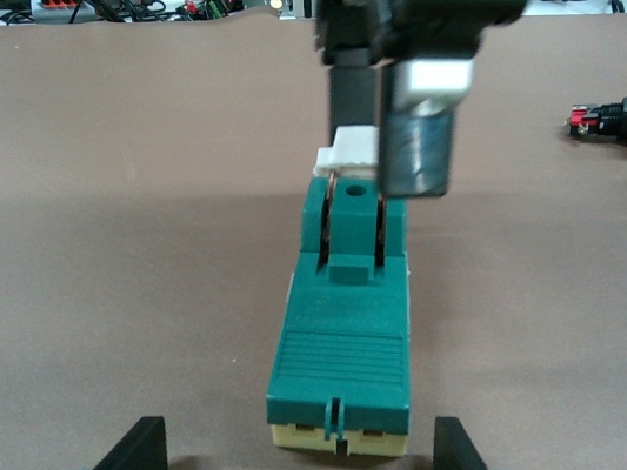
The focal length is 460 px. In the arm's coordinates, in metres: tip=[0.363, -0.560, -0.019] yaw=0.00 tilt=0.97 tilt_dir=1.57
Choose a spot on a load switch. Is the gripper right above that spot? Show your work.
Load switch: pixel (344, 326)
Where the gripper would land: (299, 443)
Gap right in the image ≈ 0.017 m
Gap up in the image ≈ 0.021 m
Image right, in the arm's axes = (cos(yaw), sin(yaw)) = (cos(0.00), sin(0.00)) = (1.000, 0.000)
Image up, in the arm's axes = (-sin(yaw), cos(yaw)) = (0.000, 1.000)
Move = gap right × image right + gap up × image up = 0.017 × (1.000, 0.000) + 0.021 × (0.000, 1.000) = (0.017, 0.021) m
Target = tip + move = (0.363, -0.560) + (0.017, 0.021) = (0.380, -0.539) m
Distance to move = √(0.017² + 0.021²) = 0.027 m
Lined up (within 0.02 m)? 0.027 ≥ 0.02, so no
